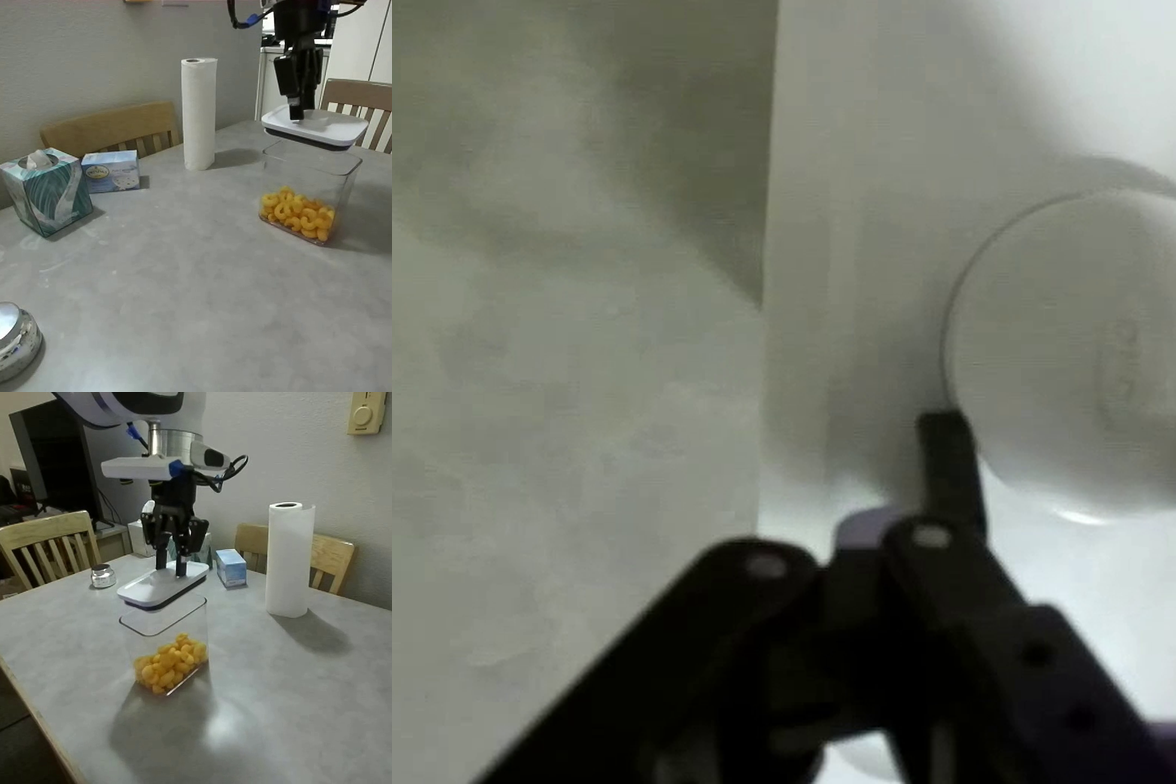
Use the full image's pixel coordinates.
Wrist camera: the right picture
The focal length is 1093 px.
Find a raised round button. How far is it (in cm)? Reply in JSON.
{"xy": [1112, 343], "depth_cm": 16.4}
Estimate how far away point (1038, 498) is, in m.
0.167
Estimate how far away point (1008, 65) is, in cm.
16.7
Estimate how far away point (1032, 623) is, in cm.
10.2
